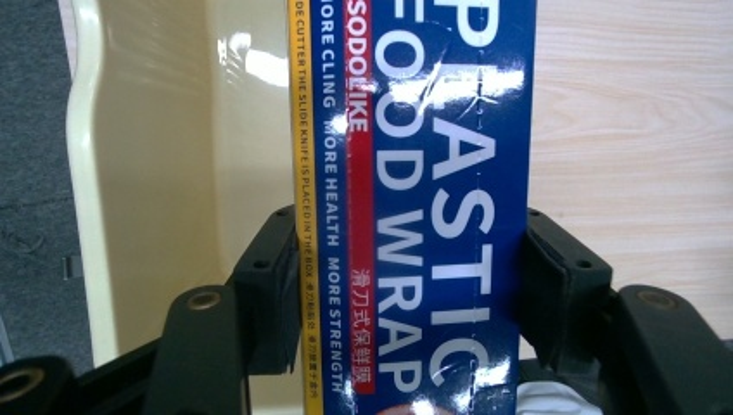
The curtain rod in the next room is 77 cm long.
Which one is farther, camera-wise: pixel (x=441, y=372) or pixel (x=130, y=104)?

Pixel (x=130, y=104)

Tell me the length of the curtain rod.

77 cm

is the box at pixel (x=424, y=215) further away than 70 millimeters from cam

Yes

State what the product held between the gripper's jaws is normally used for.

It is normally used to cover or wrap food to keep it fresh.

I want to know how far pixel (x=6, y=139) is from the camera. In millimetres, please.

Approx. 913 millimeters

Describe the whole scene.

A black two-jaw gripper holds a blue box of plastic food wrap with white lettering and a red stripe. Behind it on the left is a cream-coloured plastic tray or bin, and on the right is a light wood-grain surface. A dark grey, carpet-like surface shows at the far left.

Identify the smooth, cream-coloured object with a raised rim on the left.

A plastic tray or bin

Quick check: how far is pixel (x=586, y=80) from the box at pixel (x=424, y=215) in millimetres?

Approx. 327 millimeters

